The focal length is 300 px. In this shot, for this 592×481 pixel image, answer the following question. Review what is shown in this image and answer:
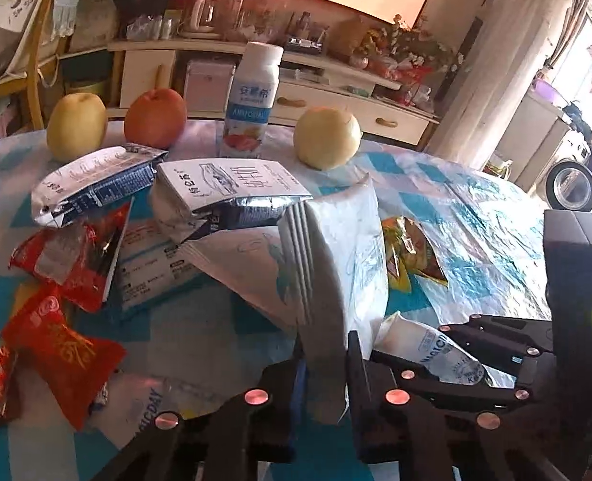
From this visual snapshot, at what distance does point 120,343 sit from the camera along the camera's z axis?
0.150 m

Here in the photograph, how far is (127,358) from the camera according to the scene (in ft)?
0.474

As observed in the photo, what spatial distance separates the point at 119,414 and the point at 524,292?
42.3cm

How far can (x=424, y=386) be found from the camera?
4.71 inches

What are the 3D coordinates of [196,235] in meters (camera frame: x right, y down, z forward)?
(-0.063, -0.004, 0.180)

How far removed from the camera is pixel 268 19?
1.049 meters

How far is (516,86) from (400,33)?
2.408 ft

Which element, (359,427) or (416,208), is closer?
(359,427)

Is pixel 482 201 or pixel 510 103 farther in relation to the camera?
pixel 510 103

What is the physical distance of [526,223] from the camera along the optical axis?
0.462m

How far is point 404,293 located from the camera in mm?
237

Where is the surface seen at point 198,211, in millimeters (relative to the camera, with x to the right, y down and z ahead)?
(-60, -18, 175)

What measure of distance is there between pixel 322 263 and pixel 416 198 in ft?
1.035

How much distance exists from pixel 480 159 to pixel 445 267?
1689 millimetres

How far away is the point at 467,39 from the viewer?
1304mm

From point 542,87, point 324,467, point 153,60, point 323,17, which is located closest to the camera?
point 324,467

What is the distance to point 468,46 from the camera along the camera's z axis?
1.308m

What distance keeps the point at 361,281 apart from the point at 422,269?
0.131 meters

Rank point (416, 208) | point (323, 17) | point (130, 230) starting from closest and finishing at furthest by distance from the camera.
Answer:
1. point (130, 230)
2. point (416, 208)
3. point (323, 17)

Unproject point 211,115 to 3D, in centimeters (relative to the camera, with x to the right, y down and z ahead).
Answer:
(-40.0, -58.0, 125.0)

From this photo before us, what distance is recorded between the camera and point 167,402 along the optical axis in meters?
0.119

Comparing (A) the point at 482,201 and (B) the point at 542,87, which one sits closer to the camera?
(A) the point at 482,201

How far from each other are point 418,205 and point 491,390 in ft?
0.961
